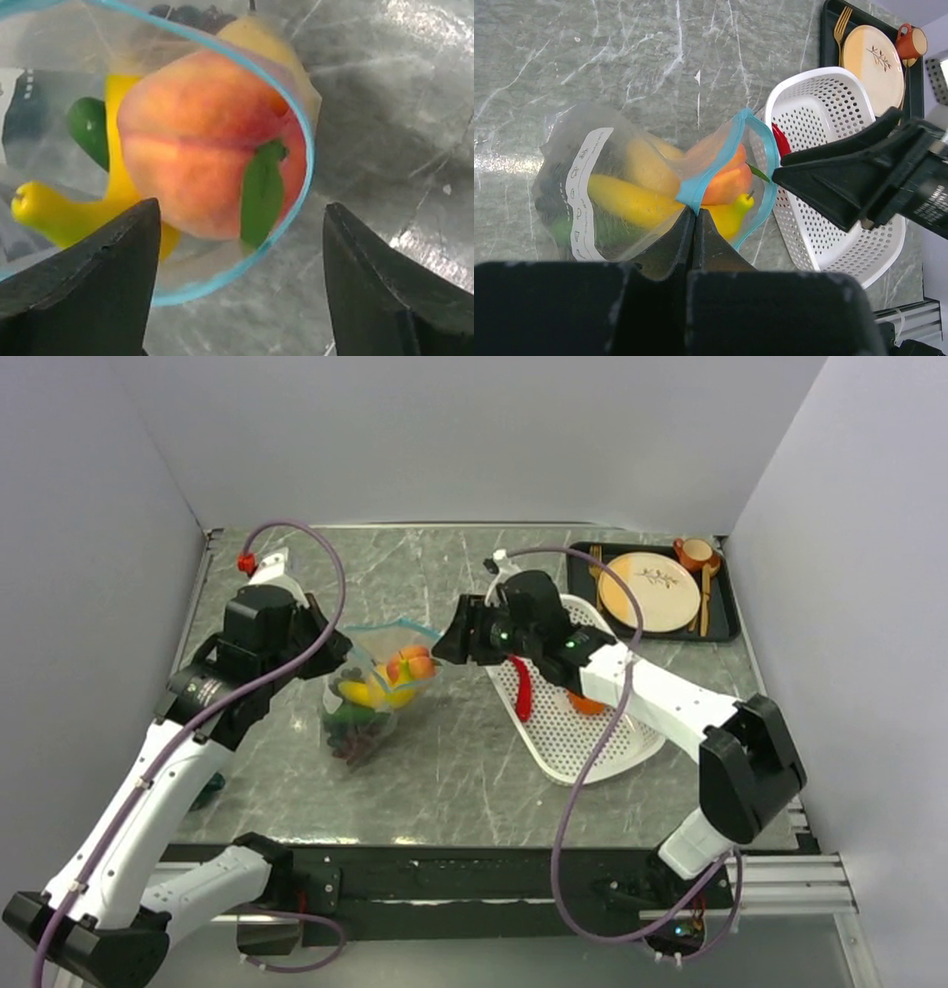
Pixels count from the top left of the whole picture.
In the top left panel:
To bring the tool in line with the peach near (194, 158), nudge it left.
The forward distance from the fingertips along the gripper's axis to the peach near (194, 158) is 3.5 centimetres.
